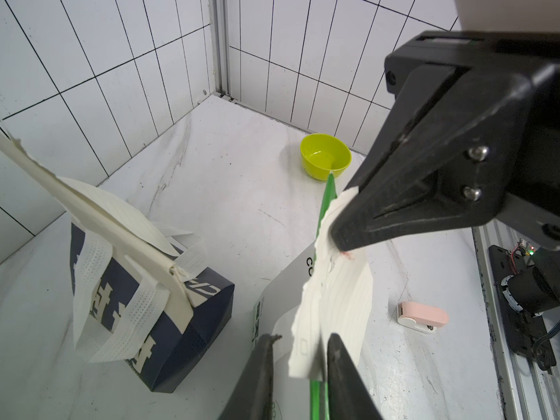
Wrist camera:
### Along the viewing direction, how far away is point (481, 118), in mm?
about 74 mm

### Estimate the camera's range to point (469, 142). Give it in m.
about 0.079 m

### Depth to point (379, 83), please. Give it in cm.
about 53.9 cm

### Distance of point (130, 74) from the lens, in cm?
about 42.9 cm

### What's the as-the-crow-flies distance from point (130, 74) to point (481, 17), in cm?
about 50.0 cm

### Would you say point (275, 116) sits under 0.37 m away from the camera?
no

